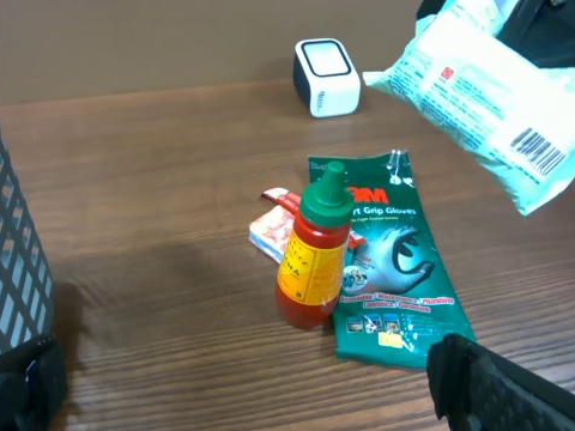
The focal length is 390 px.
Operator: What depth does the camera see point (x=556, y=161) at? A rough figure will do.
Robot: Around 20 centimeters.
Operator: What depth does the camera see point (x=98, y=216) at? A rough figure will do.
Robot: Around 47 centimeters.
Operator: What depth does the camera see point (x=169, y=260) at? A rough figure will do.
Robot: Around 43 centimeters.
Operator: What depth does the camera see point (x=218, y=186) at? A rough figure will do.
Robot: Around 53 centimeters.
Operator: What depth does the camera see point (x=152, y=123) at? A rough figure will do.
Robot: Around 62 centimeters.
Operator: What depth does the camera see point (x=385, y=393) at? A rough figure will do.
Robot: Around 35 centimeters.
